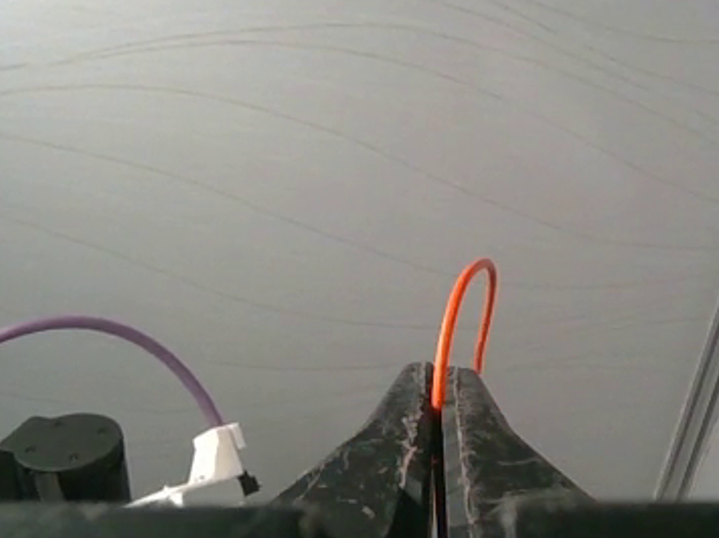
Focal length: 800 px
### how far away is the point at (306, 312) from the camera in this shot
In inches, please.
33.8 in

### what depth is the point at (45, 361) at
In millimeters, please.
840 mm

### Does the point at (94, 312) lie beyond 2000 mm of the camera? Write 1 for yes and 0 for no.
0

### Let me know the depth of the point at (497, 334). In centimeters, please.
89.4 cm

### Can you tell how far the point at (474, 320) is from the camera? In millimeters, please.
880 mm

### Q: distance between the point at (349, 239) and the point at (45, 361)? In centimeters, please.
33.1 cm

